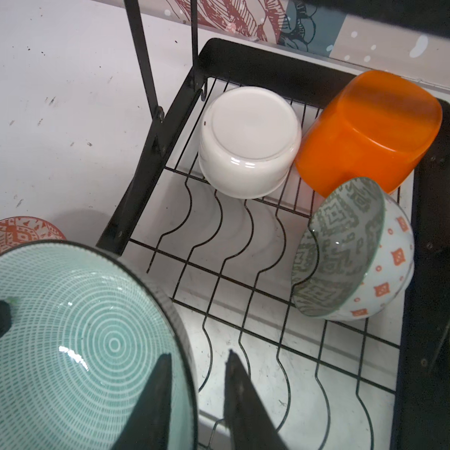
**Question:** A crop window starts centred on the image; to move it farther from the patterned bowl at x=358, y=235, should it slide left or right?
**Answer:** Left.

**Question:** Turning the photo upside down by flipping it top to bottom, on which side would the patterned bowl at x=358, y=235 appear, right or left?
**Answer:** Right.

